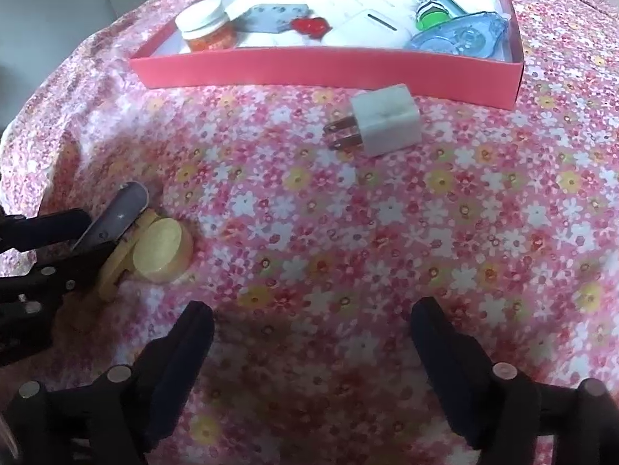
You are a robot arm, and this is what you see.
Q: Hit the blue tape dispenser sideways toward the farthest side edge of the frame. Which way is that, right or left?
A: left
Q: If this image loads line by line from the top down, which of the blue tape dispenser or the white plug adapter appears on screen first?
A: the blue tape dispenser
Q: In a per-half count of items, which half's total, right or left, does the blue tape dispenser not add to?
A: left
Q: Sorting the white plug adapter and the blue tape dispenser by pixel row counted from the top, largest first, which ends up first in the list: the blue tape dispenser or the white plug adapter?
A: the white plug adapter
